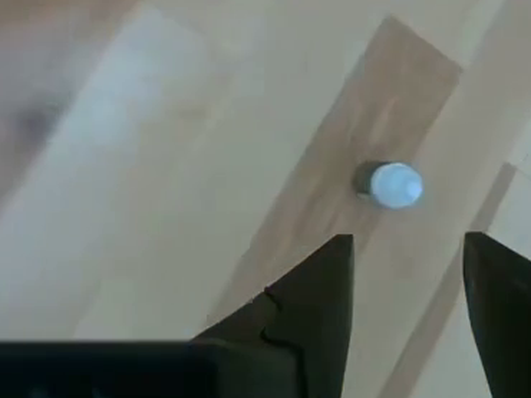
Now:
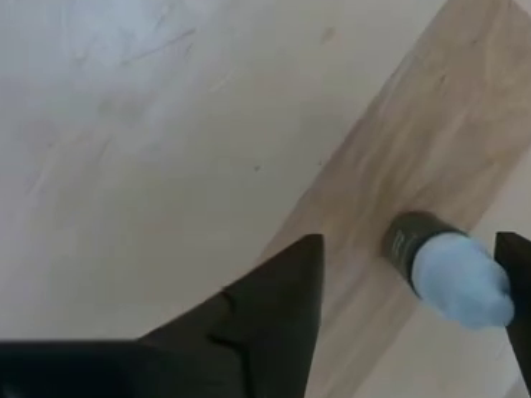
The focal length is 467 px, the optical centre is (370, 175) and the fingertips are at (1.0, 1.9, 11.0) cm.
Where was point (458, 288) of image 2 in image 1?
[396, 187]
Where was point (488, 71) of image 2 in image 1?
[405, 74]
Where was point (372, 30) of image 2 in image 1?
[331, 58]
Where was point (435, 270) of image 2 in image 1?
[383, 181]
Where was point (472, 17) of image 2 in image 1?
[391, 44]
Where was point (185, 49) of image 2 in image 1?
[225, 80]
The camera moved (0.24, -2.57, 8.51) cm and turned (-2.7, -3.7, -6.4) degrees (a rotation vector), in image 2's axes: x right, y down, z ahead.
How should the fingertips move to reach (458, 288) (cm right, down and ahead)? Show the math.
In image 1: (396, 187)
Lens distortion: small
Corrected for the turn = (396, 187) rotated by (2.7, 3.7, 6.4) degrees = (426, 170)
Parallax in y = 170 − 288 = -118 px
Pixels from centre = 170 − 175 = -5 px
Depth = (focal length × move down − pixels from centre × move ahead) ÷ parallax = (467 × (-2.57) − (-5) × 8.51) ÷ (-118) = (-1200.19 − (-42.55)) ÷ (-118) = -1157.64 ÷ (-118) = 9.8 cm
Right of the camera = (x − centre x) × depth ÷ focal length = (458 − 370) × 9.8 ÷ 467 = 1.8 cm
Down from the camera = (y − centre y) × depth ÷ focal length = (288 − 175) × 9.8 ÷ 467 = 2.4 cm
From the fingertips = (right, down, depth) − fingertips = (1.8, 2.4, 9.8) − (1.0, 1.9, 11.0) = (0.8, 0.5, -1.2) cm
Would closing now pinch that exact spot? yes
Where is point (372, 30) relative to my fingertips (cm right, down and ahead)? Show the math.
In image 1: (331, 58)
Lens distortion: small
Corrected for the turn = (331, 58) rotated by (2.7, 3.7, 6.4) degrees = (376, 33)
Parallax in x = 376 − 372 = 4 px, too small to triangulate
Estimated depth ≈ 12.4 cm
Right of the camera = (x − centre x) × depth ÷ focal length = (372 − 370) × 12.4 ÷ 467 = 0.1 cm
Down from the camera = (y − centre y) × depth ÷ focal length = (30 − 175) × 12.4 ÷ 467 = -3.9 cm
From the fingertips = (right, down, depth) − fingertips = (0.1, -3.9, 12.4) − (1.0, 1.9, 11.0) = (-0.9, -5.8, 1.4) cm
Would closing now pinch that exact spot? no
